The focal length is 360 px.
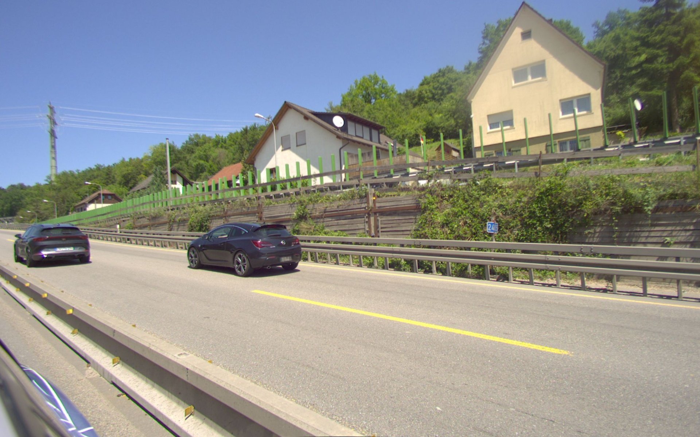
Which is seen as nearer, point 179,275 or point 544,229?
point 544,229

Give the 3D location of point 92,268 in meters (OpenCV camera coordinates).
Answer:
(-8.59, 1.70, 12.39)

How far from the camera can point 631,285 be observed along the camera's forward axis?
7.88m

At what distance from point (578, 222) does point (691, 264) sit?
8.63ft

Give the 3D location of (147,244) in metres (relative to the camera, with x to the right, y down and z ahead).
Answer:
(-12.25, 1.63, 22.61)

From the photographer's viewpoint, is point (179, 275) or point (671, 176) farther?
point (179, 275)

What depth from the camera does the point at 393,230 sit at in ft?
39.6

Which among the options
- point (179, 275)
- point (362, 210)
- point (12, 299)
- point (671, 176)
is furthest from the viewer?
point (362, 210)

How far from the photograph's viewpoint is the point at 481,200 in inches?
411

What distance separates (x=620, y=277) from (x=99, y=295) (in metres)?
10.7

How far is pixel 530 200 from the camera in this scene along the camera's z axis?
9.52m

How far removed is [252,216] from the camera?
17.1m

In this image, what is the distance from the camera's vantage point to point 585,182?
29.1ft

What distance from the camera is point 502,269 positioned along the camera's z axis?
9.17 meters

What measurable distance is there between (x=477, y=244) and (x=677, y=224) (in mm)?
4018

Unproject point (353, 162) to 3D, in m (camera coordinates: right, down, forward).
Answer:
(0.75, -4.44, 30.33)

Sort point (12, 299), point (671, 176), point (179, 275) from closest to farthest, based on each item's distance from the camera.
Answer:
point (12, 299) < point (671, 176) < point (179, 275)

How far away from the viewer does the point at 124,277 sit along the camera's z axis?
10.1m

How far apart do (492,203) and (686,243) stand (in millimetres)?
4006

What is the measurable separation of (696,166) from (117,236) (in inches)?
1178

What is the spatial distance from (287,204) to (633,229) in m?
11.6

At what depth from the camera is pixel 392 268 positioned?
11.0 metres
